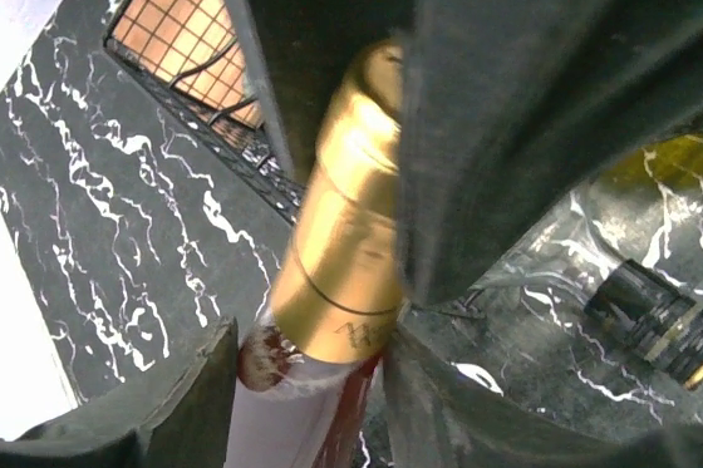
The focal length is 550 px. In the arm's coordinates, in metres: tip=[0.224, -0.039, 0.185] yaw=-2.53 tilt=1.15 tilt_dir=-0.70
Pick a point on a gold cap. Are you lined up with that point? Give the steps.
Gold cap: at (335, 291)
Going straight down, the gripper lands at: (307, 330)
Error right in the image ≈ 0.027 m
Error up in the image ≈ 0.003 m
Image right, in the arm's axes = (cos(yaw), sin(yaw)) = (cos(-2.53), sin(-2.53)) = (-0.819, -0.574)
Image up, in the arm's axes = (-sin(yaw), cos(yaw)) = (0.574, -0.819)
Move = error right × image right + error up × image up = 0.027 × (-0.819, -0.574) + 0.003 × (0.574, -0.819) = (-0.020, -0.018) m
Goal = tip + move = (0.224, -0.039) + (-0.020, -0.018) = (0.204, -0.057) m
Distance to move = √((-0.020)² + (-0.018)²) = 0.027 m
Lined up (within 0.02 m)? 0.027 ≥ 0.02, so no
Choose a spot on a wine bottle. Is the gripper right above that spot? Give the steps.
Wine bottle: at (316, 339)
Going straight down, the gripper lands at: (307, 330)
Error right in the image ≈ 0.017 m
Error up in the image ≈ -0.004 m
Image right, in the arm's axes = (cos(yaw), sin(yaw)) = (cos(-2.53), sin(-2.53)) = (-0.819, -0.574)
Image up, in the arm's axes = (-sin(yaw), cos(yaw)) = (0.574, -0.819)
Move = error right × image right + error up × image up = 0.017 × (-0.819, -0.574) + (-0.004) × (0.574, -0.819) = (-0.016, -0.006) m
Goal = tip + move = (0.224, -0.039) + (-0.016, -0.006) = (0.208, -0.045) m
Distance to move = √((-0.016)² + (-0.006)²) = 0.017 m
Lined up (within 0.02 m)? 0.017 < 0.02, so yes
